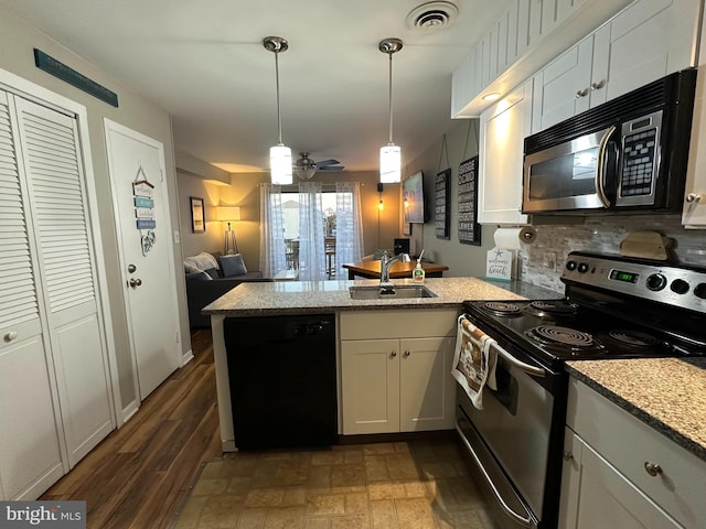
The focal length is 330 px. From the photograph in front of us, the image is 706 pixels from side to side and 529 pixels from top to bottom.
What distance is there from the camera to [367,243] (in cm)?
664

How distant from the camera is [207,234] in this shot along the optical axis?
19.0ft

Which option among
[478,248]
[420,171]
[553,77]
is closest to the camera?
[553,77]

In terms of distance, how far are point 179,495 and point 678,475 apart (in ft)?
6.43

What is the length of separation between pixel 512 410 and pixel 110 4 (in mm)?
2511

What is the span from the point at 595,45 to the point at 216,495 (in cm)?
257

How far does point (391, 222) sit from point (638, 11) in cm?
556

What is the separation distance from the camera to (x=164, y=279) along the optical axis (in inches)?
112

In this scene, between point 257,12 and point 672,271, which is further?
point 257,12

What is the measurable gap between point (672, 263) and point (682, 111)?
1.81 feet

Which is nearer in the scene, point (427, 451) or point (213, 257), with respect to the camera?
point (427, 451)

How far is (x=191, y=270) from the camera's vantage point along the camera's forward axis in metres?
4.25

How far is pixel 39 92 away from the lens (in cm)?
167

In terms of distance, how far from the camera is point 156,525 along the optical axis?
1476 mm

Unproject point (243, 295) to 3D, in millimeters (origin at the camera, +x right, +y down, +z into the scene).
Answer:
(-687, 197, 2041)

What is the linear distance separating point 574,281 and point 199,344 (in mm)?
3607

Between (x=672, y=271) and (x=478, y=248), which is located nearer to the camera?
(x=672, y=271)

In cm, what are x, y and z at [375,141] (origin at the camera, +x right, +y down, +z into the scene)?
(29, -156, 412)

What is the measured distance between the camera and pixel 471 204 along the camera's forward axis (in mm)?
3057

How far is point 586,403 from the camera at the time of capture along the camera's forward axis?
38.1 inches

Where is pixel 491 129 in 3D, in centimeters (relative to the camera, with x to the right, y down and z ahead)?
(87, -85, 206)

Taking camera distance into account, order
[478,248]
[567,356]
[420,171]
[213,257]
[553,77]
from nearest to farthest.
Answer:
[567,356]
[553,77]
[478,248]
[420,171]
[213,257]

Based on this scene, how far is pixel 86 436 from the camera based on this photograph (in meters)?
1.94
